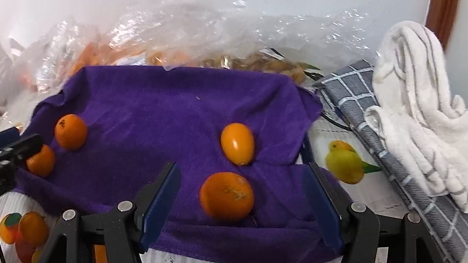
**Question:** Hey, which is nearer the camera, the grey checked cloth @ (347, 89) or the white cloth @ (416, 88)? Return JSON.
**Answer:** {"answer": "white cloth"}

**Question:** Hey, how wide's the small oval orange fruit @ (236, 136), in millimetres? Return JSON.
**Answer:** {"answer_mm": 31}

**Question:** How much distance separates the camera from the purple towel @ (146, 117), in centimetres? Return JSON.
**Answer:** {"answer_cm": 23.4}

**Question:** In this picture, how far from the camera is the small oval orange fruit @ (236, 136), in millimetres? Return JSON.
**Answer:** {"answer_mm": 188}

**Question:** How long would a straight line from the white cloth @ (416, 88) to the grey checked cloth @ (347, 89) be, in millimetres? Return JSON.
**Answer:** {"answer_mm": 99}

